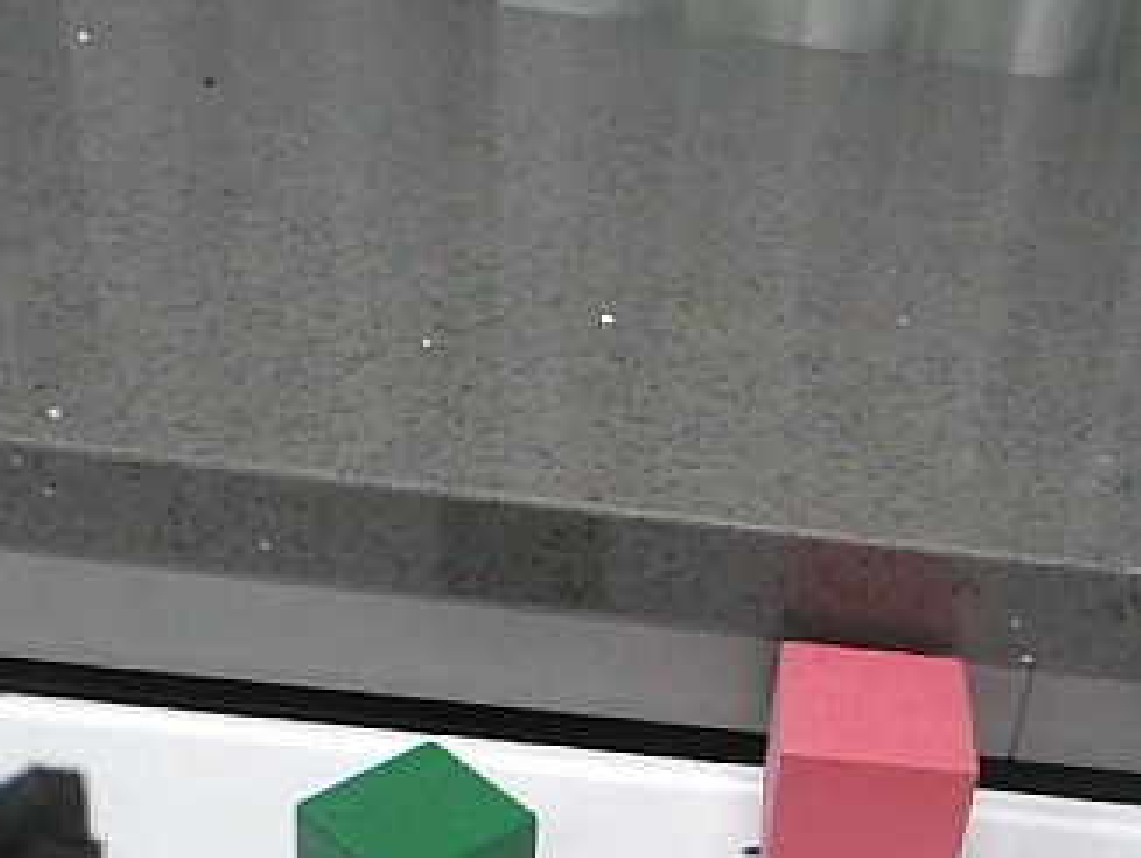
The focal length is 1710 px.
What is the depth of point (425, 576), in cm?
55.8
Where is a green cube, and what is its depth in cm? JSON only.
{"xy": [414, 856], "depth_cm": 45.9}
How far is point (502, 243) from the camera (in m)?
0.731
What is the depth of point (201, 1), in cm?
100.4
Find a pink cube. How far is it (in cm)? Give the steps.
Pixel: (873, 747)
Opposite edges: (767, 773), (972, 793)
Span in the image = √((972 − 767)² + (793 − 773)²) = 206 px
True span ≈ 6.1 cm
Distance = focal length × true span / span in the image = 1710 × 6.1 / 206 = 50.6 cm
